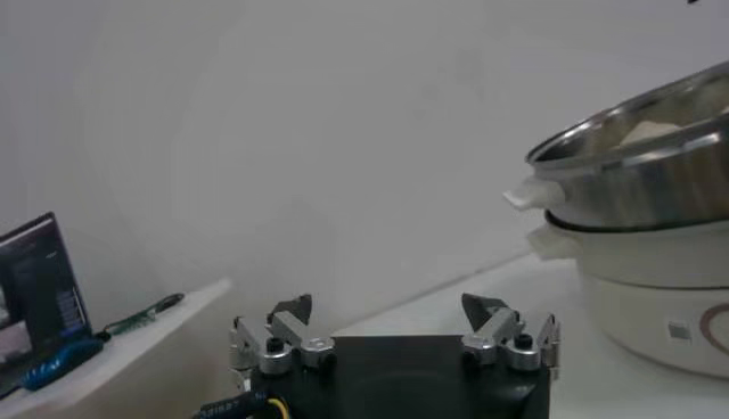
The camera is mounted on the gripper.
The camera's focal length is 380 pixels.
1. Which is the more faraway one, the spot at (425,327) or the steamer @ (638,171)?
The spot at (425,327).
2. Need the closer of the spot at (39,311) and the spot at (67,396) to the camera.
The spot at (67,396).
3. The spot at (322,264): more than 33cm from the lens or not?
Yes.
4. Give the depth of the spot at (175,255) relative to the camera.
79.5cm.
